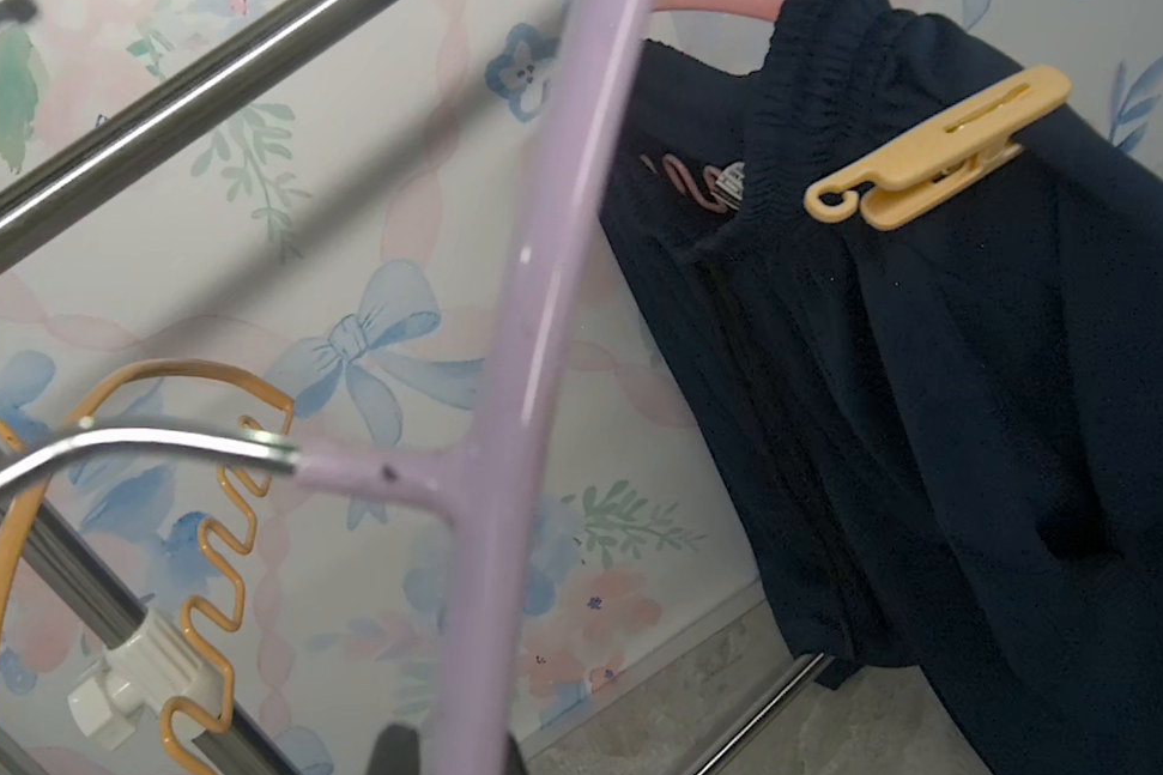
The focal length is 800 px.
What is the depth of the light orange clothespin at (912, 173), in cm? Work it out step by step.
Actual size ≈ 7.4 cm
Edges: (826, 223), (1070, 84)
Size in the image = √((1070 − 826)² + (223 − 84)²) = 281 px
Distance from the camera = focal length × actual size ÷ size in the image = 800 × 7.4 ÷ 281 = 21.1 cm
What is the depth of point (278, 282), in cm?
58.2
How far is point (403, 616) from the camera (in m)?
0.673
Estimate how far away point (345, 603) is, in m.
0.660
